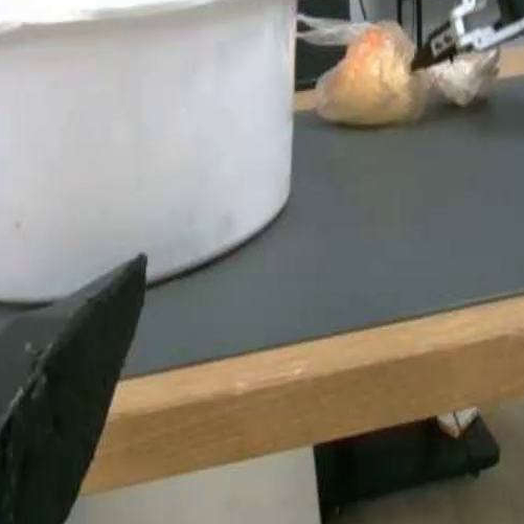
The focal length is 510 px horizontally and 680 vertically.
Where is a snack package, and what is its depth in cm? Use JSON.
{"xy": [371, 89], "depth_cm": 41.7}
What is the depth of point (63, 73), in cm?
18.4
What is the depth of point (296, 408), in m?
0.18
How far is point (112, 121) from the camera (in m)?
0.20
